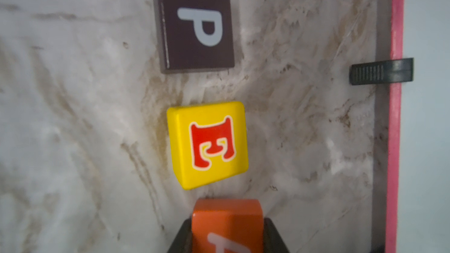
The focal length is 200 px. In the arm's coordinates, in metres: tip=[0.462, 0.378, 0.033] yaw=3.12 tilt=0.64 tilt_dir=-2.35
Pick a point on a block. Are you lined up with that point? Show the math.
Block: at (228, 251)
Going straight down, the gripper lands at: (229, 230)
Offset right in the picture ~ -0.005 m
Offset up in the picture ~ -0.002 m
Picture right, in the arm's axes = (cos(yaw), sin(yaw)) = (cos(3.12), sin(3.12)) = (-1.000, 0.022)
Picture up, in the arm's axes = (-sin(yaw), cos(yaw)) = (-0.022, -1.000)
Move = offset right * picture right + offset up * picture up = -0.005 * (-1.000, 0.022) + (-0.002) * (-0.022, -1.000) = (0.005, 0.002) m
Target = tip + move = (0.462, 0.378) + (0.005, 0.002) = (0.467, 0.380) m
Length of the move = sqrt(0.005**2 + 0.002**2) = 0.005 m
Lined up (within 0.02 m)? 0.005 < 0.02, so yes
